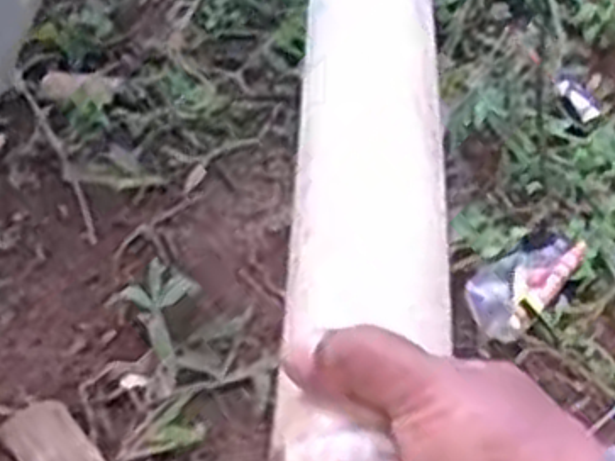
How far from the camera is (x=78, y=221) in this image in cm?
94.6

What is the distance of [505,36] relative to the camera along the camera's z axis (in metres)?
1.093

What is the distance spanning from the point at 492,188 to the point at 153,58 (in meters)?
0.348

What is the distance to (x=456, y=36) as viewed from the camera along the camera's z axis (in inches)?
43.58

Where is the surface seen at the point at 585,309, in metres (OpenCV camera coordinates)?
(0.195, 0.056, 0.841)

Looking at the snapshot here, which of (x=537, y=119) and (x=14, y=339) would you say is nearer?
(x=14, y=339)

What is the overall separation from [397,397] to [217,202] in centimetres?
58.4

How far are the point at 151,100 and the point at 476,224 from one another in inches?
12.60

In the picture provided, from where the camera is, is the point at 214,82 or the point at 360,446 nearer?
the point at 360,446

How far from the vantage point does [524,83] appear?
3.155 feet

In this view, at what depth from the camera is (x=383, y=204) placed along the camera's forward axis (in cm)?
49.4

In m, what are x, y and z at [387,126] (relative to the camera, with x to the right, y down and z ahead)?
(0.035, -0.046, 0.526)

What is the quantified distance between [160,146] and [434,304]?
22.75 inches

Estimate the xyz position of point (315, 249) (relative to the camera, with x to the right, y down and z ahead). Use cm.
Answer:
(0.3, 0.8, 48.0)

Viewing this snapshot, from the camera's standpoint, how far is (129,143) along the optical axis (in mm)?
1013

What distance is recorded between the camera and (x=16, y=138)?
3.317 ft

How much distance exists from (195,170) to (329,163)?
1.554 feet

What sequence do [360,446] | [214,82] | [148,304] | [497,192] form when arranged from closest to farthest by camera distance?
[360,446], [148,304], [497,192], [214,82]

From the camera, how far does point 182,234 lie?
927mm

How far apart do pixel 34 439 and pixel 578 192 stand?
17.67 inches

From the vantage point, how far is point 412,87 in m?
0.547

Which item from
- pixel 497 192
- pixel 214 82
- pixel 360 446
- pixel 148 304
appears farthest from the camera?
pixel 214 82

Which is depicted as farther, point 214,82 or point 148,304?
point 214,82
